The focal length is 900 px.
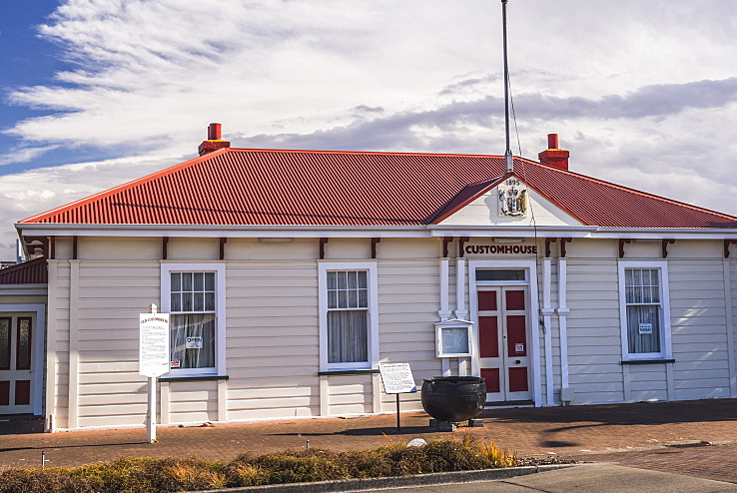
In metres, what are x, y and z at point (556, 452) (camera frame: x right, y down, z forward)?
(2.61, 2.86, 12.41)

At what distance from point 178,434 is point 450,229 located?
6047 mm

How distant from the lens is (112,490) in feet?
32.5

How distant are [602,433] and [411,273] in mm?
4784

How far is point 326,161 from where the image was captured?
783 inches

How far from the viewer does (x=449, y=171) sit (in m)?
20.2

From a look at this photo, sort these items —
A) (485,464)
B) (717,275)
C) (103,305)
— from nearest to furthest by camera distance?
(485,464)
(103,305)
(717,275)

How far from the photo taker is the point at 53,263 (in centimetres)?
1548

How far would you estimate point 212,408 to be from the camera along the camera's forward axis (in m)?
15.9

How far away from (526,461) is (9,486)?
241 inches

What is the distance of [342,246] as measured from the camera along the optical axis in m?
16.7

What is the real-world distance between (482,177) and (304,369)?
6.45 m

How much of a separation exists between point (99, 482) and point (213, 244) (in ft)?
22.1

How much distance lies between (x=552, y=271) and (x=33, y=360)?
10257 mm

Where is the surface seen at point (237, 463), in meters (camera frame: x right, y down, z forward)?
(-1.52, 2.53, 10.61)

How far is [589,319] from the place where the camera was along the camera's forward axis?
17770mm

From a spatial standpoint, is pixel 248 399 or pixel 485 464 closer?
pixel 485 464

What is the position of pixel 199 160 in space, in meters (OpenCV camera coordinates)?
(-3.58, -1.83, 19.07)

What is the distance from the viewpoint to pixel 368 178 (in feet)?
62.8

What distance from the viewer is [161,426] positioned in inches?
615

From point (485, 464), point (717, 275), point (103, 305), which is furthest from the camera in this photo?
point (717, 275)

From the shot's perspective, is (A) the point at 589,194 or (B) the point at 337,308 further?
(A) the point at 589,194

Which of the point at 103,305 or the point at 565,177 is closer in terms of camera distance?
the point at 103,305
